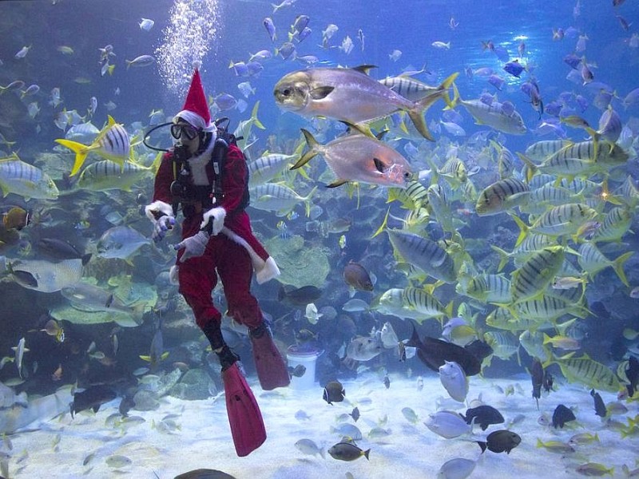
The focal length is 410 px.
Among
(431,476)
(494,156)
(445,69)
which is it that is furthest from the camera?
(445,69)

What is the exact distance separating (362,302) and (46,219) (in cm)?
550

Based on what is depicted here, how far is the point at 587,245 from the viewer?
522cm

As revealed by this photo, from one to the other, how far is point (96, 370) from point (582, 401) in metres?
7.94

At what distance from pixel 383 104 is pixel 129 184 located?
3.48 m

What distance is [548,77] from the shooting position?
40.5 metres

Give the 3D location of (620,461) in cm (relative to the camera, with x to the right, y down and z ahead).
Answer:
(318, 234, 433)

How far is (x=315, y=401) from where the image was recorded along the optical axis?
699 cm

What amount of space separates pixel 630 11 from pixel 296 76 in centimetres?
2991

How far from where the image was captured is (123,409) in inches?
227

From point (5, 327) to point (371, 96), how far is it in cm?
684

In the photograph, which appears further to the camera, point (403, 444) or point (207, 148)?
point (403, 444)

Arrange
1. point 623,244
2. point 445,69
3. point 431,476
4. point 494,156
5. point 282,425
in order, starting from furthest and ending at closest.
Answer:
point 445,69 → point 494,156 → point 623,244 → point 282,425 → point 431,476

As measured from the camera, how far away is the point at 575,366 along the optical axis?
4.71 metres

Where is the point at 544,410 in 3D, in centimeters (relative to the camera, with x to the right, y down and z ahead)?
(338, 258, 616)

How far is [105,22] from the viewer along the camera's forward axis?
18.1 metres

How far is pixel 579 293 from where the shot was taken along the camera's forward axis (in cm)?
768

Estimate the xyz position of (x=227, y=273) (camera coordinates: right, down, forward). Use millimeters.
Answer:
(-725, 267, 3219)

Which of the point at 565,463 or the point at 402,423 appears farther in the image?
the point at 402,423

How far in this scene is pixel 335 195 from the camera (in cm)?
1069

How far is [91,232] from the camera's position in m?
7.31

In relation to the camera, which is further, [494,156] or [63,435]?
[494,156]

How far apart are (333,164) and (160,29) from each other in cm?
2592
